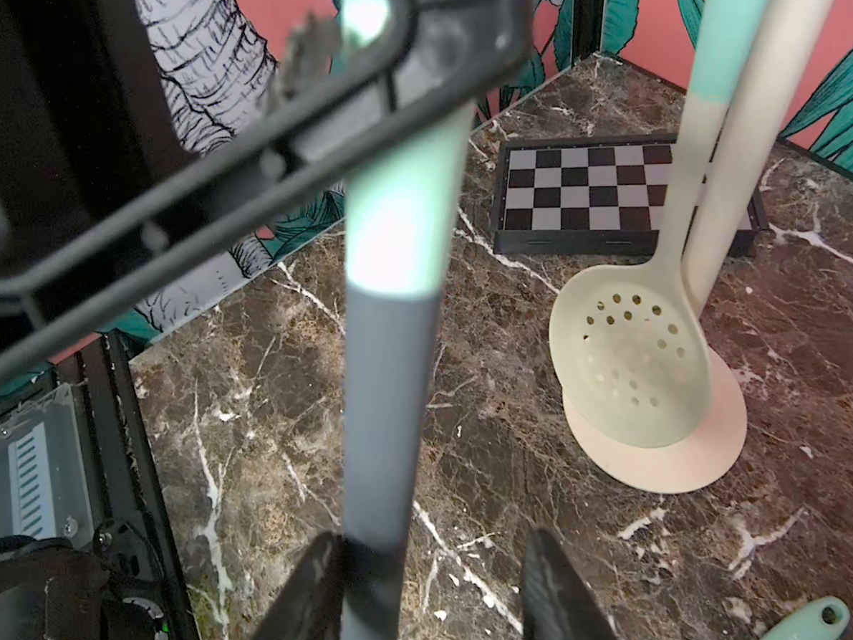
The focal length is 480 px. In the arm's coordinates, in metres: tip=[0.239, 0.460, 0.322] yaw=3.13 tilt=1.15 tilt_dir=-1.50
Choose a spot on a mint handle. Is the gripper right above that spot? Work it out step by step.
Mint handle: pixel (808, 630)
Going straight down, the gripper lands at: (430, 551)
Offset right in the picture: about 0.185 m
Offset up in the picture: about 0.011 m (as if seen from straight overhead; perspective puts the point's pixel below the landing spot)
Picture right, in the arm's axes = (cos(yaw), sin(yaw)) = (cos(3.13), sin(3.13)) = (-1.000, 0.012)
Picture up, in the arm's axes = (-sin(yaw), cos(yaw)) = (-0.012, -1.000)
Move = offset right * picture right + offset up * picture up = 0.185 * (-1.000, 0.012) + 0.011 * (-0.012, -1.000) = (-0.185, -0.009) m
Target = tip + move = (0.239, 0.460) + (-0.185, -0.009) = (0.054, 0.451) m
Distance to move = sqrt((-0.185)^2 + (-0.009)^2) = 0.185 m
Lined up (within 0.02 m)? 0.185 >= 0.02, so no
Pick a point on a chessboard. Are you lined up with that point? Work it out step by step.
Chessboard: pixel (579, 190)
Going straight down, the gripper lands at: (430, 551)
Offset right in the picture: about 0.108 m
Offset up in the picture: about 0.355 m
Picture right, in the arm's axes = (cos(yaw), sin(yaw)) = (cos(3.13), sin(3.13)) = (-1.000, 0.012)
Picture up, in the arm's axes = (-sin(yaw), cos(yaw)) = (-0.012, -1.000)
Move = offset right * picture right + offset up * picture up = 0.108 * (-1.000, 0.012) + 0.355 * (-0.012, -1.000) = (-0.112, -0.354) m
Target = tip + move = (0.239, 0.460) + (-0.112, -0.354) = (0.127, 0.106) m
Distance to move = sqrt((-0.112)^2 + (-0.354)^2) = 0.371 m
Lined up (within 0.02 m)? 0.371 >= 0.02, so no
